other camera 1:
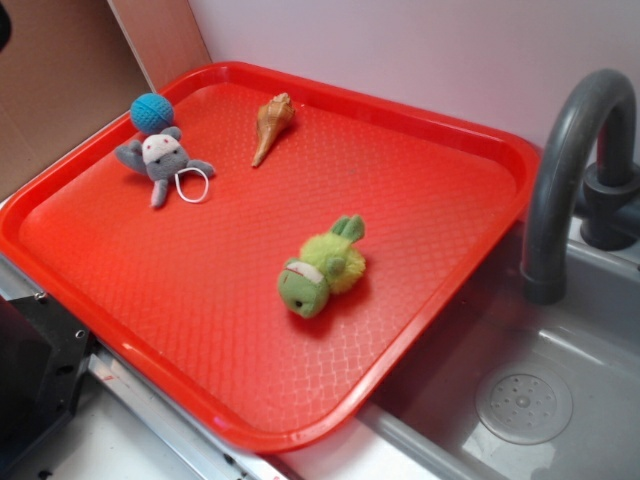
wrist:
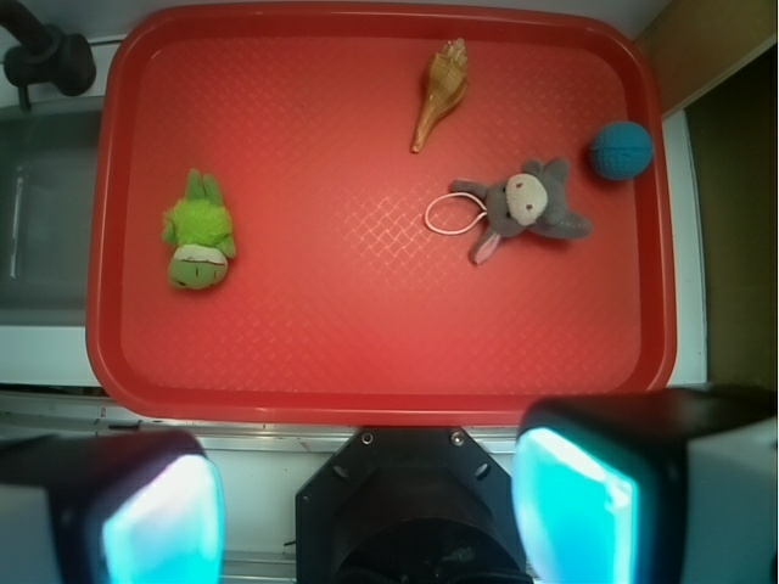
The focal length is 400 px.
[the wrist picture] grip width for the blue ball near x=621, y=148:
0.043 m.
